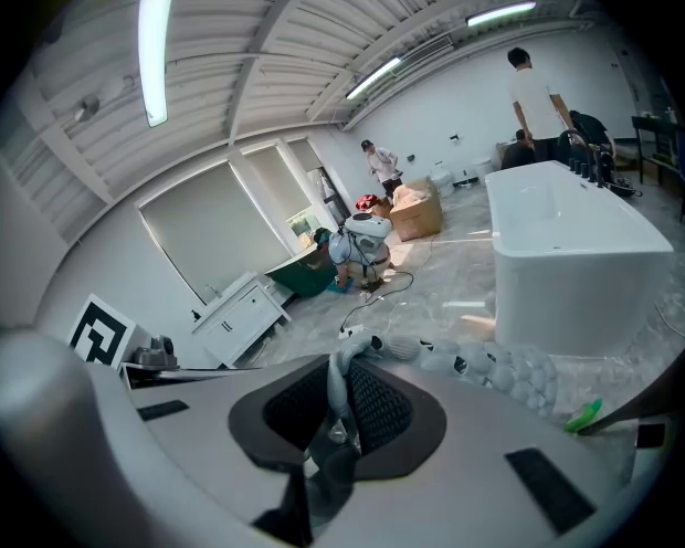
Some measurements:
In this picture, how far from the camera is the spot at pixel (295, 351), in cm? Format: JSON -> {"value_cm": 153.6}
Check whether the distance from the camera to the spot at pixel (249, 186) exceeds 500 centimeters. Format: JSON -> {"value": false}
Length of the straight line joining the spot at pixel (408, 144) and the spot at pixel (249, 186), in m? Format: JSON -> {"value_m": 3.581}
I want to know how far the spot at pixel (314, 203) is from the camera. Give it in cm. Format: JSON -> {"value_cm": 316.6}
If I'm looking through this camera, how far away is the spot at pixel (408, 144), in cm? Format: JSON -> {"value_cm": 319.8}
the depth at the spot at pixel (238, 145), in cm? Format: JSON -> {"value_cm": 206.8}
